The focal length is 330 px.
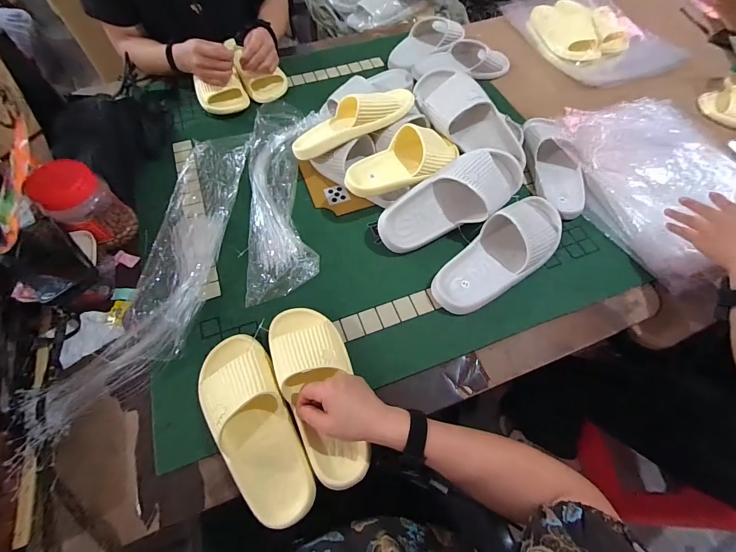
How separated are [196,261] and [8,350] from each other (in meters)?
0.271

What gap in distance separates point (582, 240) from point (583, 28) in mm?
651

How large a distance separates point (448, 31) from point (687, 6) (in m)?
0.805

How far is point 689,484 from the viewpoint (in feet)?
2.279

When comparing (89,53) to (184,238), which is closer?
(184,238)

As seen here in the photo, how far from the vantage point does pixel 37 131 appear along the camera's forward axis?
554 millimetres

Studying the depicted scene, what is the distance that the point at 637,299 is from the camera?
0.562 meters

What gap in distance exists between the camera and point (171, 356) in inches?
19.50

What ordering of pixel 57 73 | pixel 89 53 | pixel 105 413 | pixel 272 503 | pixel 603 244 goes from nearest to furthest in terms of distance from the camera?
pixel 272 503 < pixel 105 413 < pixel 603 244 < pixel 89 53 < pixel 57 73

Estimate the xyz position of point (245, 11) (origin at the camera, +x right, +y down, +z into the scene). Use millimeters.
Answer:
(-314, -676, 840)

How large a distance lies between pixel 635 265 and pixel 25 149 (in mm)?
972

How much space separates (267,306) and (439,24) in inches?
34.80

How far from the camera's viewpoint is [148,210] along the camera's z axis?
63.1 cm

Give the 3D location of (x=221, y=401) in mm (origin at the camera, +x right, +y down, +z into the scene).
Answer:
(-188, 161, 422)

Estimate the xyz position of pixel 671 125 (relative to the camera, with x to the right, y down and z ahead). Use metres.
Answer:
(0.666, -0.331, 0.720)

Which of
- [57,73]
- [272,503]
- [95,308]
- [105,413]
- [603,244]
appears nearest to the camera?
[272,503]

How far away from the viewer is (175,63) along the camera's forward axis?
746 millimetres

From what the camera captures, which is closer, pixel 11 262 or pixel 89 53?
pixel 11 262

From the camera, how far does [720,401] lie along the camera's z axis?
2.148 feet

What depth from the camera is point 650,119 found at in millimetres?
729

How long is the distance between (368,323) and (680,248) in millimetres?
553

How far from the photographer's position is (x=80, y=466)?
0.435 meters

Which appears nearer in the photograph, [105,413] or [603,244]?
[105,413]
